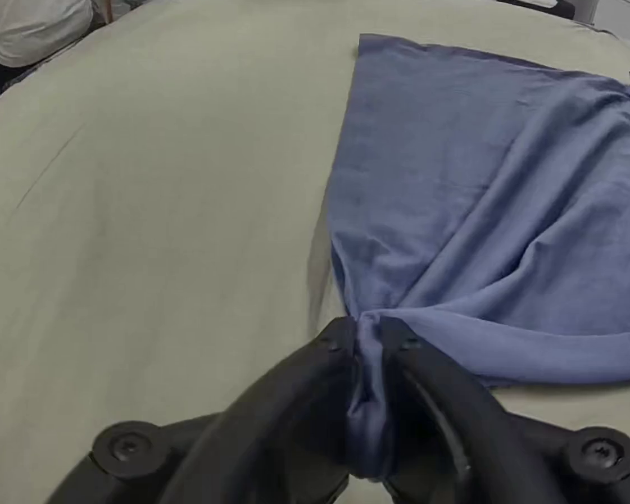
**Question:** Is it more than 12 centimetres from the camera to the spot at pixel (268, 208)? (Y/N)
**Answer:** Y

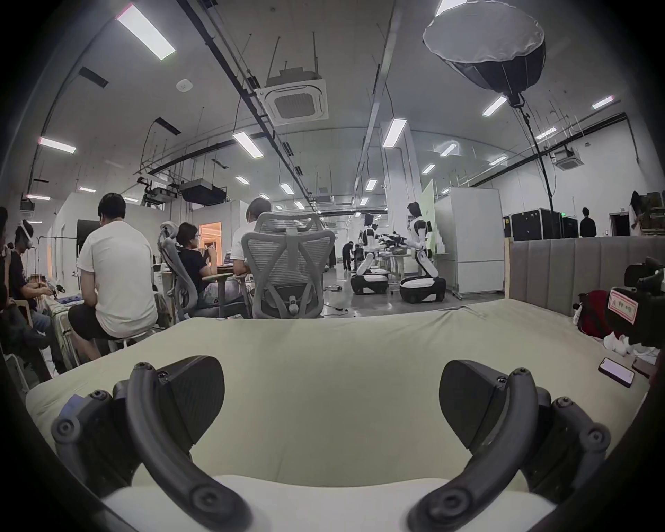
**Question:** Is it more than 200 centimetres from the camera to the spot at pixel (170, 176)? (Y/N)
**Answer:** Y

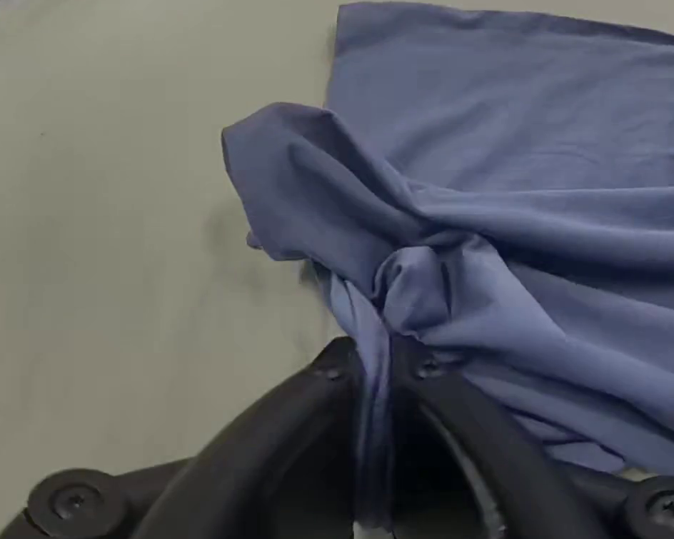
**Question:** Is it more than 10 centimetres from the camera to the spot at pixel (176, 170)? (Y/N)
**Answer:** Y

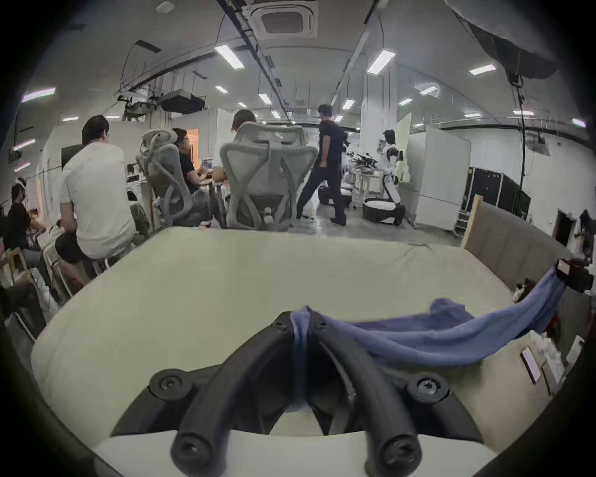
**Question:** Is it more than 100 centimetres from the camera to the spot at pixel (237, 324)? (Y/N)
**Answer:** N

